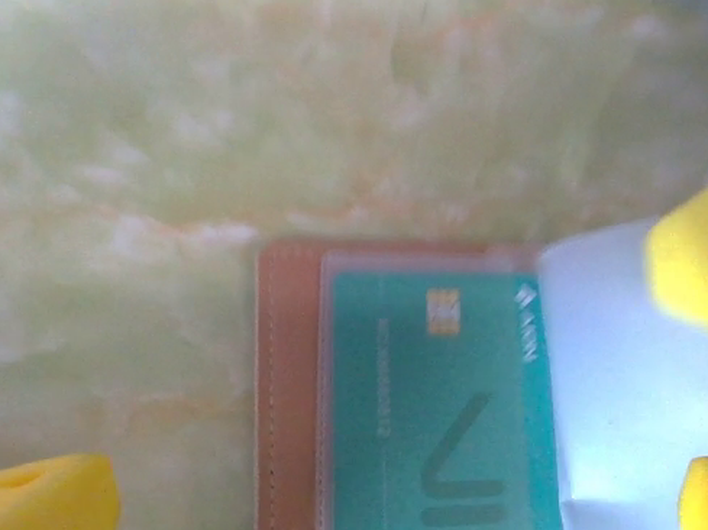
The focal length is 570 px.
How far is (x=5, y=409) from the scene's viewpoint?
0.132m

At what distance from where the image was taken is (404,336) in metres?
0.145

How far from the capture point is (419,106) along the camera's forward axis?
16.4cm

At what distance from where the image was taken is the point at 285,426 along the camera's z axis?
137 mm

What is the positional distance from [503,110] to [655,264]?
80mm

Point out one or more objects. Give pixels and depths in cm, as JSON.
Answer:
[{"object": "open card holder", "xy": [283, 432], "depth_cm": 13.7}, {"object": "teal card", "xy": [420, 461], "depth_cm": 13.7}]

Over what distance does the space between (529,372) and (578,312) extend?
0.020 meters

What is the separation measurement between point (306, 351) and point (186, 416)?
0.104 ft

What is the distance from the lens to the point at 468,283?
15.1 cm

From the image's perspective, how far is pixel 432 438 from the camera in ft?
0.454

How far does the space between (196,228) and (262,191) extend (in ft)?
0.064

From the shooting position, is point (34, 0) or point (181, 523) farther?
point (34, 0)

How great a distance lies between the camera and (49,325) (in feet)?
0.452

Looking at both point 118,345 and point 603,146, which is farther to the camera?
point 603,146

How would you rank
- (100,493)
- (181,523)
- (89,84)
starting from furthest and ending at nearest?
(89,84)
(181,523)
(100,493)

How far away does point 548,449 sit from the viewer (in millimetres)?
140

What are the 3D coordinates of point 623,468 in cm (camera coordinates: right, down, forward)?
(6.6, 5.0, 13.4)

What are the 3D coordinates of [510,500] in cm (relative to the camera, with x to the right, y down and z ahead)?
(3.8, 5.8, 13.6)
